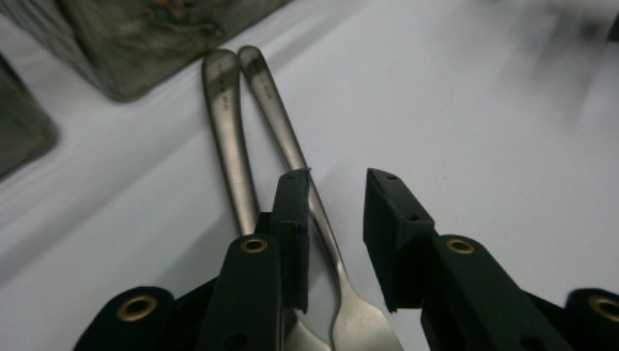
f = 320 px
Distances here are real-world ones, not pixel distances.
Q1. How far are the spot at column 575, row 253 and the spot at column 300, row 72 from each other? Tell me briefly.
A1. I get 16.2 cm.

Q2. Need the farther of the spot at column 127, row 212 and the spot at column 215, row 69 from the camera. Tell me briefly.
A2. Looks like the spot at column 215, row 69.

Q3. Distance of the spot at column 497, row 29 from the lens? Tell me briefly.
A3. About 22.6 cm.

Q4. which of the spot at column 575, row 253 and the spot at column 378, row 187 does the camera see from farther away
Tell me briefly.
A4. The spot at column 575, row 253, by depth.

Q5. How far into the scene is the spot at column 300, row 72, counting from the camera? Tell me briefly.
A5. About 17.0 cm from the camera.

Q6. Check whether the distance from the camera to the spot at column 446, row 151 exceeds 40 cm. Write 1 for yes and 0 for no.
A6. 0

